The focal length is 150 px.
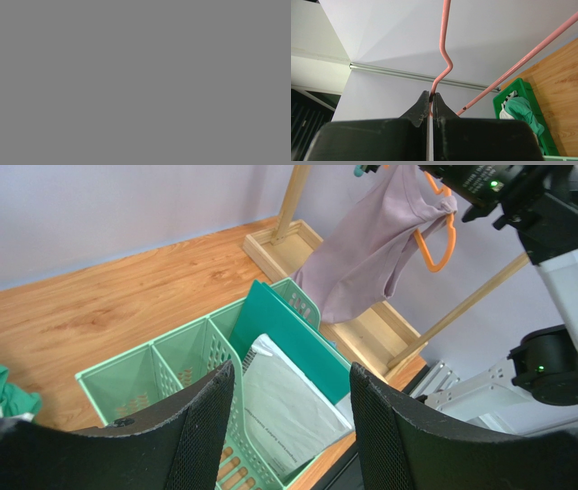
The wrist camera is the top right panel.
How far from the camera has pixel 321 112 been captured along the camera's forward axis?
2440 millimetres

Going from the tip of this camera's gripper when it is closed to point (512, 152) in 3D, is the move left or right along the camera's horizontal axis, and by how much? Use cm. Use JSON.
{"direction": "right", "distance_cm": 1.7}

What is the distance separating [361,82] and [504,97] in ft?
2.725

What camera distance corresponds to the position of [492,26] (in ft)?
1.743

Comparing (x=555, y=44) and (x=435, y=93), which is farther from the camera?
(x=555, y=44)

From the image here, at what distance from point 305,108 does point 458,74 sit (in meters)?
2.409

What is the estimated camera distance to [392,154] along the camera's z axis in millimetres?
30

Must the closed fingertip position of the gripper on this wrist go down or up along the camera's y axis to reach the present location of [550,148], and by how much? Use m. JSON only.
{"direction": "down", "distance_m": 0.232}

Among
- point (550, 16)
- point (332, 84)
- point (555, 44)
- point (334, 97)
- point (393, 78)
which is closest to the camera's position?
point (550, 16)

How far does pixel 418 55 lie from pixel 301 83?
64.40 inches

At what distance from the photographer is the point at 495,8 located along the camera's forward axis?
466mm

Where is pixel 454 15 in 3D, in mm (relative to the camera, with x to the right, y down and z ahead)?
(76, -228, 506)

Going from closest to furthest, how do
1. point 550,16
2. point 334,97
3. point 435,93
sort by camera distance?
point 435,93 → point 550,16 → point 334,97

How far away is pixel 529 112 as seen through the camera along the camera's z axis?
0.570 metres

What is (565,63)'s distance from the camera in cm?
54.9

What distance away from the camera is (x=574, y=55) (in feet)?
1.712

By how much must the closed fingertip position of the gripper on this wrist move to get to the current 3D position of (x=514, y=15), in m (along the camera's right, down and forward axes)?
(0.276, -0.234, 0.331)

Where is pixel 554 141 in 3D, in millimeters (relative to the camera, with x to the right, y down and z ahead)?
(459, 235, 542)

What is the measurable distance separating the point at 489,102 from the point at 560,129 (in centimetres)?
44.0

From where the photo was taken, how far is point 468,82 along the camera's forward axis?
940mm

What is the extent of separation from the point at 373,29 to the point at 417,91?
0.429 m

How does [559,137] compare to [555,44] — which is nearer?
[559,137]

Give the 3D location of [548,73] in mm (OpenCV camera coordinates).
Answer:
(494, -27, 609)

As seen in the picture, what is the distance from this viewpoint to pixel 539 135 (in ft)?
1.742

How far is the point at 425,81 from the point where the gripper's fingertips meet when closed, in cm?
77.6

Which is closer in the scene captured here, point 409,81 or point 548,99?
point 548,99

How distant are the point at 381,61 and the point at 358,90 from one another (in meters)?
0.207
